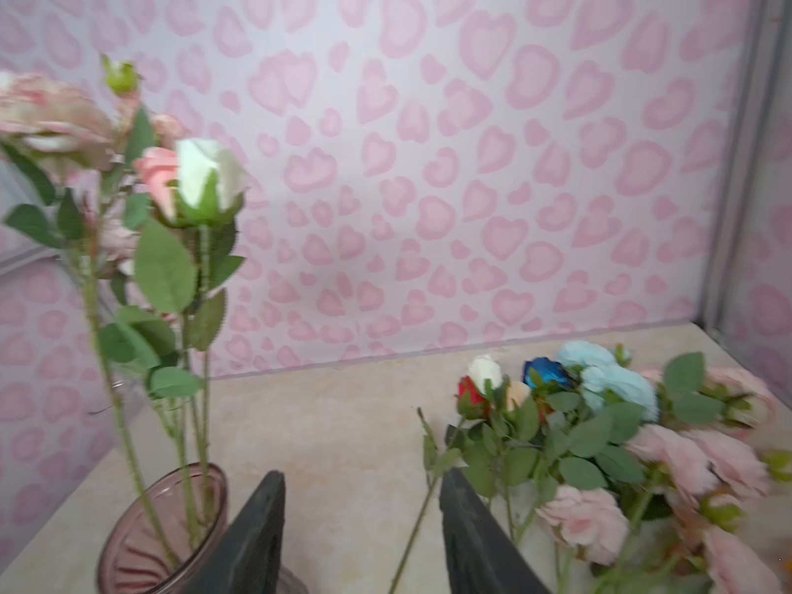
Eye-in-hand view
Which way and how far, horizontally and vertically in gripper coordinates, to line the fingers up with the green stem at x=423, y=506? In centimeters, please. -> You'd move 8.4 cm to the right and 31.8 cm down.
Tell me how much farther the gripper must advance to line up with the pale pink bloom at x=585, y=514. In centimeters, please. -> The pale pink bloom at x=585, y=514: 13.0 cm.
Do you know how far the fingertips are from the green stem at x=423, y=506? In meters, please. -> Around 0.385 m, I'd say.
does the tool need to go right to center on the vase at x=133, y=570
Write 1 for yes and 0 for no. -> 0
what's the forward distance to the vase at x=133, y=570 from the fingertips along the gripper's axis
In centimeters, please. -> It's 7.7 cm.
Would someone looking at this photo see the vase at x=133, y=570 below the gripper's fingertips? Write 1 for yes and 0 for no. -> 1.
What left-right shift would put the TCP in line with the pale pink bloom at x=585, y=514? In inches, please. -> 8.5 in to the right.
